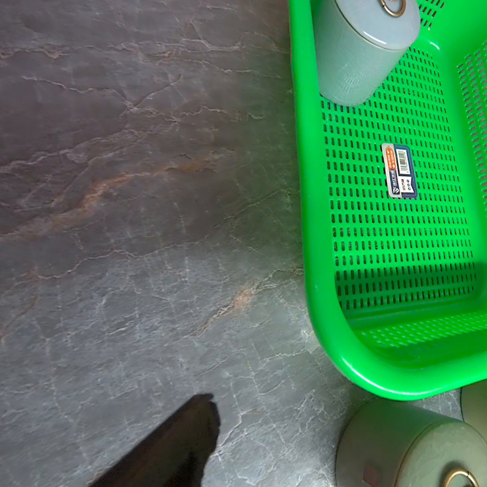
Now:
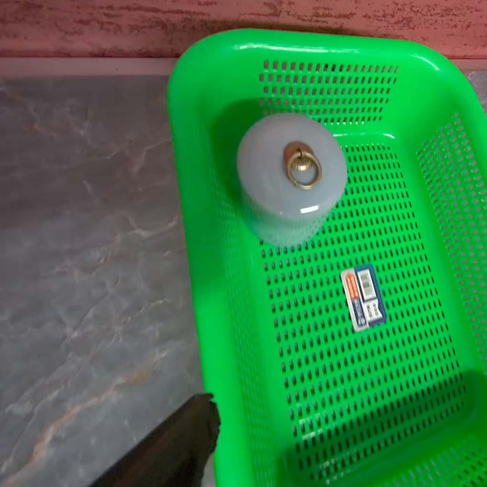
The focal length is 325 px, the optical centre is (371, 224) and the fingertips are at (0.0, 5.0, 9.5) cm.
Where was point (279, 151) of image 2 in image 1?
out of view
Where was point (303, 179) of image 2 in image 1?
[390, 6]
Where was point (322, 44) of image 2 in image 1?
out of view
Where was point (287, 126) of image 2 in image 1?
out of view
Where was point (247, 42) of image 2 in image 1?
out of view
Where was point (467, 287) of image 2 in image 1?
out of view
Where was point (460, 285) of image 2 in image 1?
[483, 186]
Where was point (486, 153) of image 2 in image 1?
out of view
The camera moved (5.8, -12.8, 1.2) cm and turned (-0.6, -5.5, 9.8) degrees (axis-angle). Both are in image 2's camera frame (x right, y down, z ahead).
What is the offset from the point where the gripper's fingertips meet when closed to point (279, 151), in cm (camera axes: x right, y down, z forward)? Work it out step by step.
In image 1: out of view, so can't triangulate
Estimated depth ≈ 22.9 cm
Right of the camera ≈ -6.5 cm
Down from the camera ≈ -4.9 cm
Offset = (right, down, depth) − fingertips = (-6.5, -4.9, 22.9) − (0.0, 5.0, 9.5) = (-6.5, -9.9, 13.4) cm
Between the fingers? no
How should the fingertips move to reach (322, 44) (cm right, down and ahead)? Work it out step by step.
In image 1: out of view, so can't triangulate
Estimated depth ≈ 27.5 cm
Right of the camera ≈ -4.1 cm
Down from the camera ≈ -14.3 cm
Offset = (right, down, depth) − fingertips = (-4.1, -14.3, 27.5) − (0.0, 5.0, 9.5) = (-4.1, -19.3, 18.0) cm
Between the fingers? no
